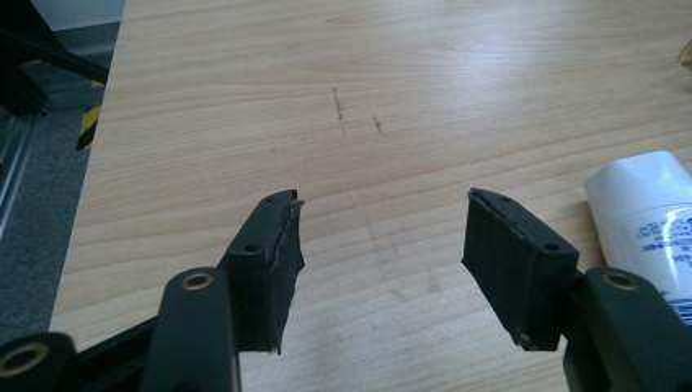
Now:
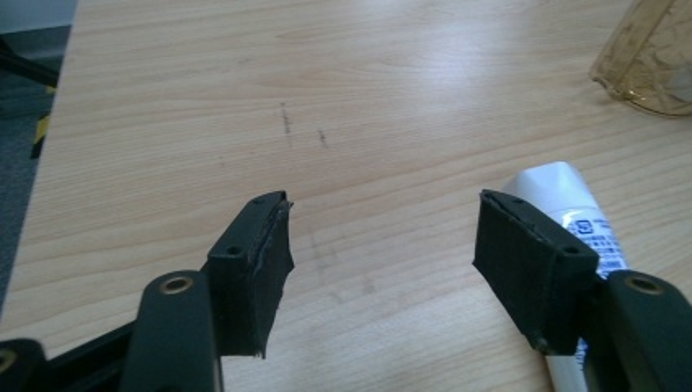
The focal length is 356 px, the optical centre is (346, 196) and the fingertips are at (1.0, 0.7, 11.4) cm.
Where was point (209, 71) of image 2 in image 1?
[258, 55]
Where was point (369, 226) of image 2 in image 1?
[432, 219]
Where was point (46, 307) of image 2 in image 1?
[99, 291]
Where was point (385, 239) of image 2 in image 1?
[451, 233]
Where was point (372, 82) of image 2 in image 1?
[429, 68]
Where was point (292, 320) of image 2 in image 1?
[352, 318]
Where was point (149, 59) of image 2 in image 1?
[197, 44]
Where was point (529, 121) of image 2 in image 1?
[606, 110]
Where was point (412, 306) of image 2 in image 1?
[483, 307]
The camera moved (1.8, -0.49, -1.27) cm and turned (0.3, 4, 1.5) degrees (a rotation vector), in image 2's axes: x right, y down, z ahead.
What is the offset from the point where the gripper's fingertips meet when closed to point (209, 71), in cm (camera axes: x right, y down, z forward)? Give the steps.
Same point in image 1: (258, 55)
Lens distortion: small
Without the rotation = (258, 55) rotated by (-0.3, -4, -1.5) degrees = (228, 57)
Shift in x = 228 - 209 = 19 px
Pixels from centre = 228 - 346 = -118 px
Depth = (focal length × move right - pixels from centre × move ahead) / shift = (356 × 1.8 - (-118) × (-1.27)) / 19 = (640.8 - 149.86) / 19 = 490.94 / 19 = 25.8 cm
Right of the camera ≈ -10.0 cm
Down from the camera ≈ -9.2 cm
Offset = (right, down, depth) - fingertips = (-10.0, -9.2, 25.8) - (1.0, 0.7, 11.4) = (-11.0, -9.9, 14.4) cm
Would the fingertips close on that exact spot? no
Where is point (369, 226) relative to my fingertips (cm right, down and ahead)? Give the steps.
Same point in image 1: (432, 219)
Lens distortion: small
Without the rotation = (432, 219) rotated by (-0.3, -4, -1.5) degrees = (407, 219)
Shift in x = 407 - 369 = 38 px
Pixels from centre = 407 - 346 = 61 px
Depth = (focal length × move right - pixels from centre × move ahead) / shift = (356 × 1.8 - 61 × (-1.27)) / 38 = (640.8 - (-77.47)) / 38 = 718.27 / 38 = 18.9 cm
Right of the camera = (x - centre x) × depth / focal length = (369 - 346) × 18.9 / 356 = 1.2 cm
Down from the camera = (y - centre y) × depth / focal length = (226 - 196) × 18.9 / 356 = 1.6 cm
Offset = (right, down, depth) - fingertips = (1.2, 1.6, 18.9) - (1.0, 0.7, 11.4) = (0.2, 0.9, 7.5) cm
Would the fingertips close on that exact spot? no
